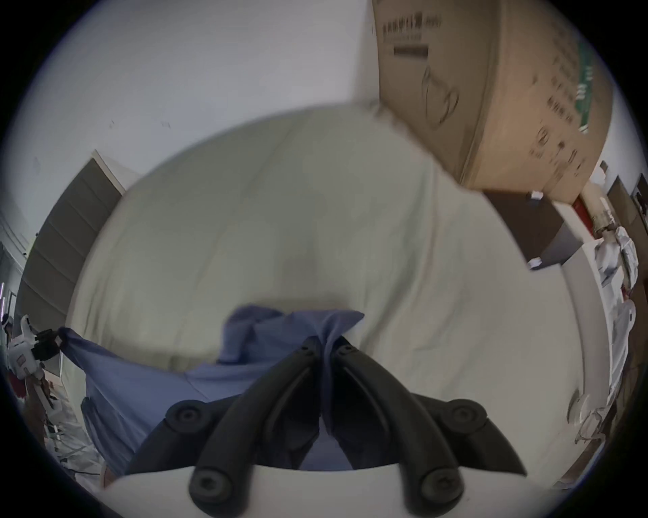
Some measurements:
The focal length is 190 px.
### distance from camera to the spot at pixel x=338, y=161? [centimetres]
32 centimetres

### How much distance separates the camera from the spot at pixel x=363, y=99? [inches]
23 inches

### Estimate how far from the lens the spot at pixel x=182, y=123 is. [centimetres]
55 centimetres

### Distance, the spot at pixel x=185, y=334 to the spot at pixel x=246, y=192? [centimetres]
25 centimetres

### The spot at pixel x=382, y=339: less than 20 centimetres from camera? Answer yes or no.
yes

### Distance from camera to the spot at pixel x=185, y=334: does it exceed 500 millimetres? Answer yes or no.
no

